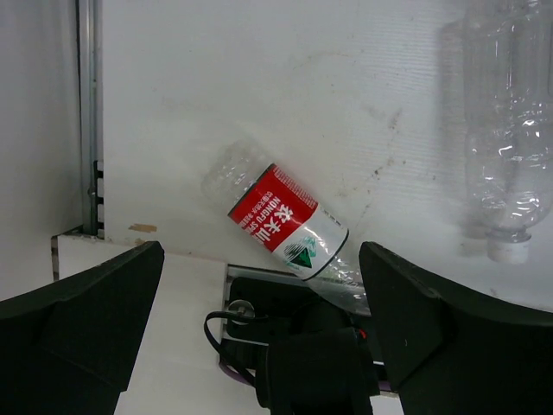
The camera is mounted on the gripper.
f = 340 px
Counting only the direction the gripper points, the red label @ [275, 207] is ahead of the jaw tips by 9.5cm.
